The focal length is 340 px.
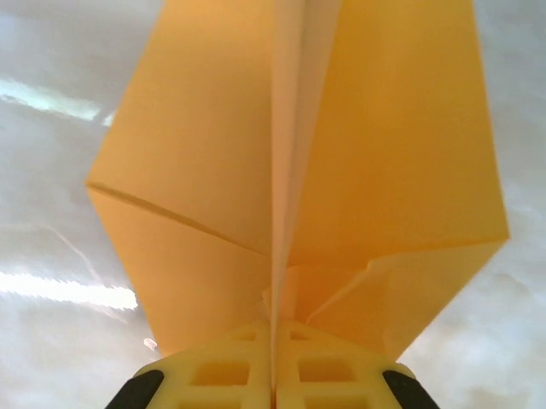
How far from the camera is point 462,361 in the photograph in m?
0.129

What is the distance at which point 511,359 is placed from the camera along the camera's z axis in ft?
0.438

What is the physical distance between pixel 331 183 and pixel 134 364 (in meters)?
0.083

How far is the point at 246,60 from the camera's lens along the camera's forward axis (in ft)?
0.290

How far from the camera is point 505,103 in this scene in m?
0.104

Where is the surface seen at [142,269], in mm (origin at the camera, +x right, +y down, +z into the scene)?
(-38, 18, 96)

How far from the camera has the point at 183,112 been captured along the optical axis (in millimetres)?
89

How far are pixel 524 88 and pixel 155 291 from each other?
129mm

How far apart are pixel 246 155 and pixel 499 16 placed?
0.276ft

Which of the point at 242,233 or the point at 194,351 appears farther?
the point at 242,233

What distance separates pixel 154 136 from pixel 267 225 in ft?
0.131

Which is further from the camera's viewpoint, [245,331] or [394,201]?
[394,201]

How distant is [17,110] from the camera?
81 millimetres

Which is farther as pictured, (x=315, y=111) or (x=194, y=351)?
(x=315, y=111)

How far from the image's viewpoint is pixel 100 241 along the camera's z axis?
92 millimetres

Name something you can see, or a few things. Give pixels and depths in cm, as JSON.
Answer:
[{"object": "paper plane", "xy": [298, 154], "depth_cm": 9.8}]

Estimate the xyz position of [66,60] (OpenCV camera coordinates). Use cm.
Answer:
(-5.0, -3.6, 8.0)

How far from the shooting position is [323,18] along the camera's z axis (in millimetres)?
89
